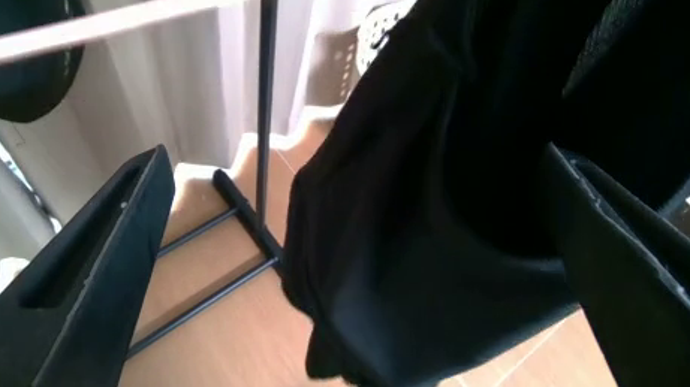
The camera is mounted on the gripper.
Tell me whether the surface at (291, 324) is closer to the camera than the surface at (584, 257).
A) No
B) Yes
A) No
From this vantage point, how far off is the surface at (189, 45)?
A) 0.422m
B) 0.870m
B) 0.870m
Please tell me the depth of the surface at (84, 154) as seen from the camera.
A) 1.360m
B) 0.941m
B) 0.941m
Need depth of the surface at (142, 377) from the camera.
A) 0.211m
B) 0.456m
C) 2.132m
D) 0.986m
D) 0.986m
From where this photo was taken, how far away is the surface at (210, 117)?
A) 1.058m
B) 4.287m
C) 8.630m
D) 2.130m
A) 1.058m
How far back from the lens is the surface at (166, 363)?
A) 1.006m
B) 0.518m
A) 1.006m
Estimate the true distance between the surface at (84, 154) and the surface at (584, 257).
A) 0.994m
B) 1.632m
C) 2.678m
A) 0.994m
